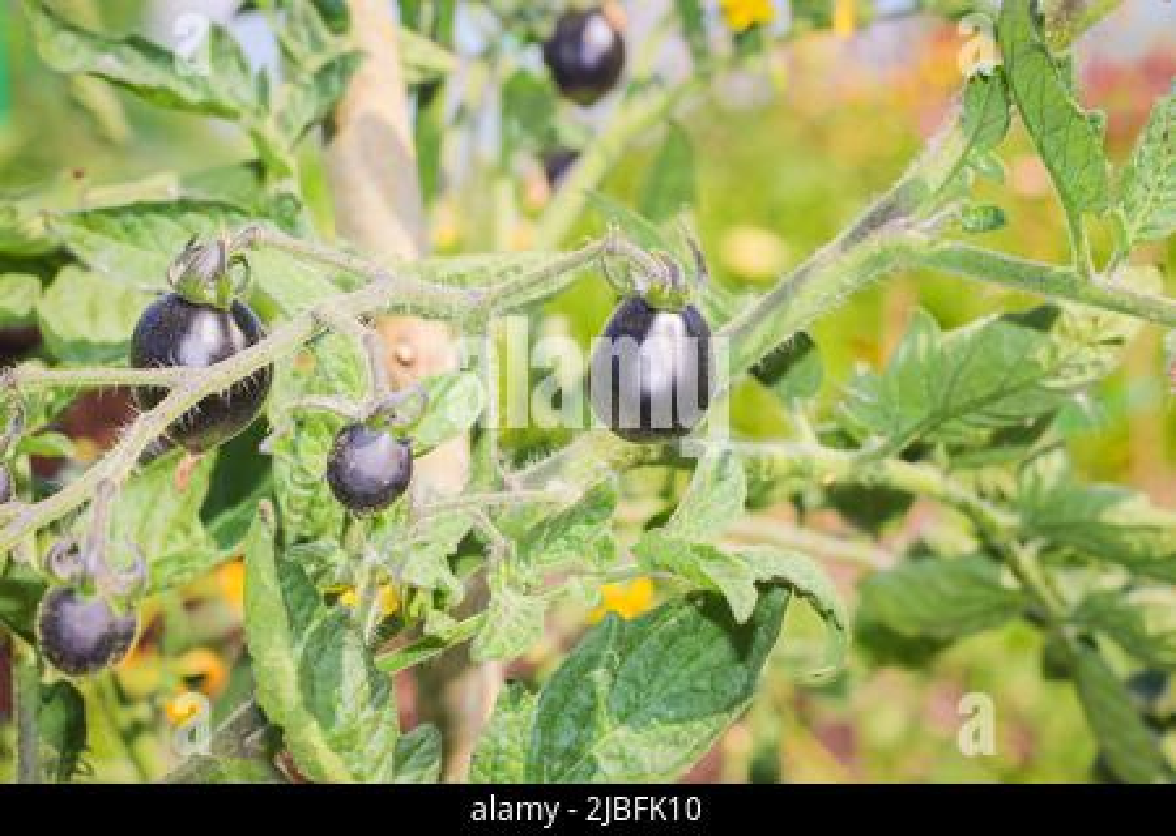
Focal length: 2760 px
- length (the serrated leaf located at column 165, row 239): 7.6 cm
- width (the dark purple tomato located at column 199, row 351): 3.2 cm
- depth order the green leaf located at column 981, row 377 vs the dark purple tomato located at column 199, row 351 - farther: the green leaf
